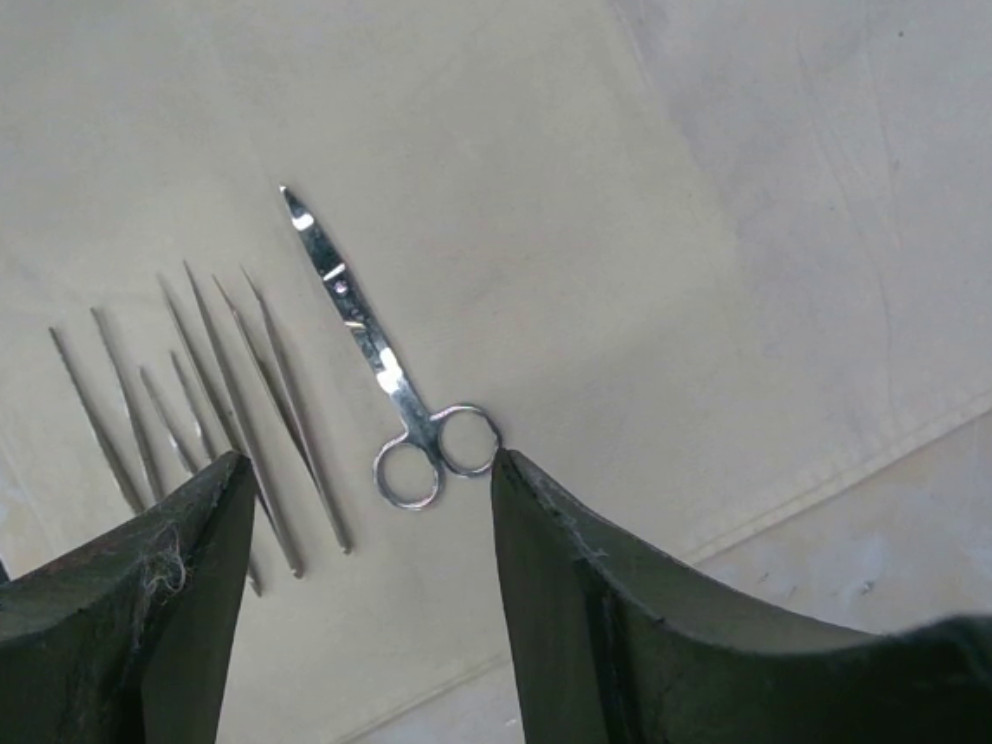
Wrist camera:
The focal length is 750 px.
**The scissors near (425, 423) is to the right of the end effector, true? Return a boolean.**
True

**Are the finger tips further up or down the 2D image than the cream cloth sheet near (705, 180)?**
The finger tips are further down in the 2D image.

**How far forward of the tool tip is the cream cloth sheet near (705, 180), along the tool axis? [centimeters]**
Estimated 15.4 centimeters.

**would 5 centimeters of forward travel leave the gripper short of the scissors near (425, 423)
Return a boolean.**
True

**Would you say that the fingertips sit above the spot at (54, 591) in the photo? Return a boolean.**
True.

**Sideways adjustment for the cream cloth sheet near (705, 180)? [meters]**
Roughly 0.123 meters to the right for the cream cloth sheet near (705, 180).

